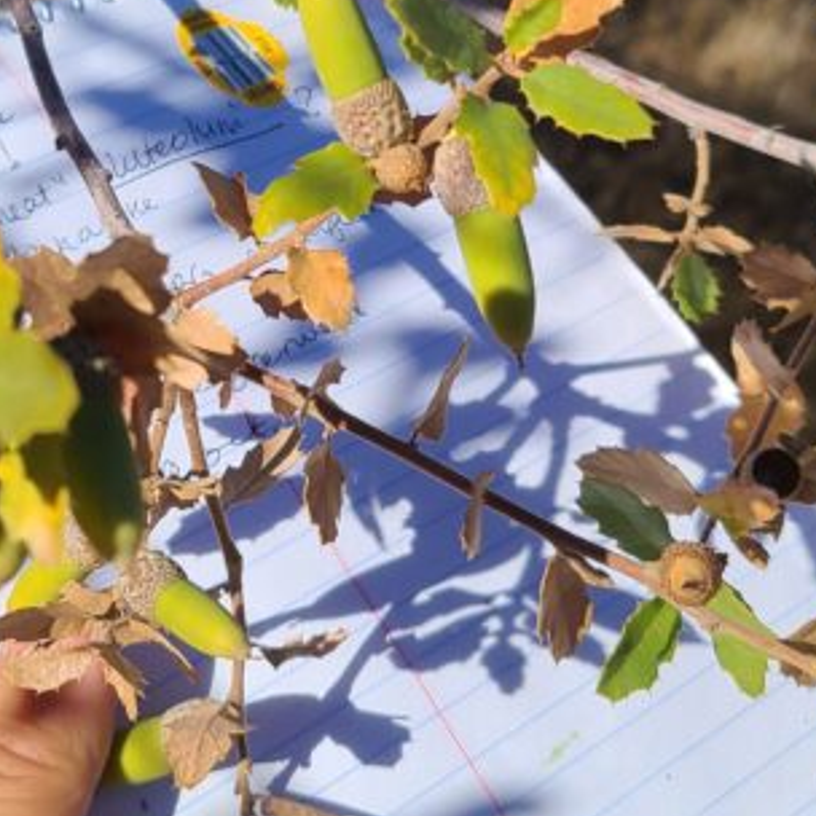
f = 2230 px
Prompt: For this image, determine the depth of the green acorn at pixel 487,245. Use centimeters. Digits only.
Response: 32.6

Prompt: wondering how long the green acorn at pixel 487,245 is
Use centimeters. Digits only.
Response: 3.3

